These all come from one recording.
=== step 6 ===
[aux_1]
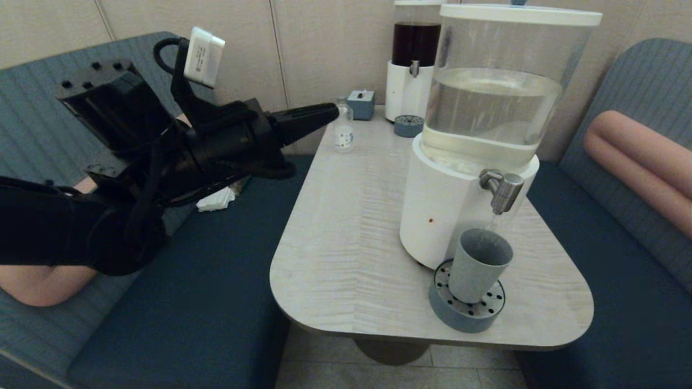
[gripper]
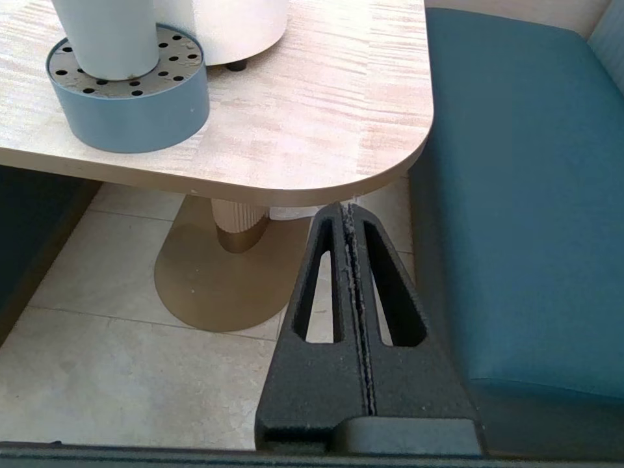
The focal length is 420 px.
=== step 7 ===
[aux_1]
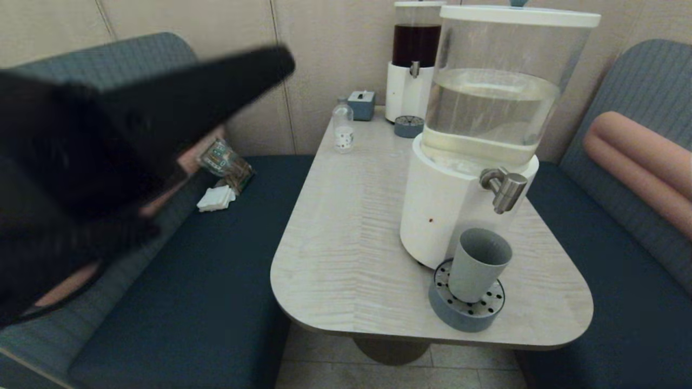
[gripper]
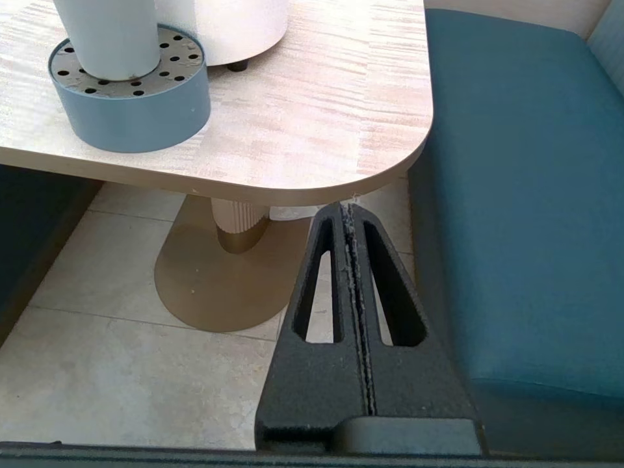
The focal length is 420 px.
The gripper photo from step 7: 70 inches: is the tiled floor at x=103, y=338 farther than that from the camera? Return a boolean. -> false
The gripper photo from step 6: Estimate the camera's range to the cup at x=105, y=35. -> 11.4 inches
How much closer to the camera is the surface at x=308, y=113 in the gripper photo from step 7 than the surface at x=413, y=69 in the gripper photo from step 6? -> 2.8 inches
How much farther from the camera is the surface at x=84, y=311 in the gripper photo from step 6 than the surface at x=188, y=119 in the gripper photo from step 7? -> 26.7 inches
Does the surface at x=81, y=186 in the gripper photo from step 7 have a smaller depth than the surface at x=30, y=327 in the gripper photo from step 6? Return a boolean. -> false
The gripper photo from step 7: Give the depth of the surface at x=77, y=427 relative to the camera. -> 34.0 inches
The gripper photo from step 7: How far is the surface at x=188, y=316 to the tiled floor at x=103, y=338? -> 8.0 inches
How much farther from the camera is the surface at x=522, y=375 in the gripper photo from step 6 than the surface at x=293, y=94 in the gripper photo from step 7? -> 7.0 inches
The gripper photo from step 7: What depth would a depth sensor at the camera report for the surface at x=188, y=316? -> 40.8 inches
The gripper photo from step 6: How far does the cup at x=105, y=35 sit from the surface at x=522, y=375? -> 24.9 inches
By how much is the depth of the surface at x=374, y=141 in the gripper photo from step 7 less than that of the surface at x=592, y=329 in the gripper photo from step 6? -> 10.2 inches
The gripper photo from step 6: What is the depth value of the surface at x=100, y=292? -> 41.7 inches
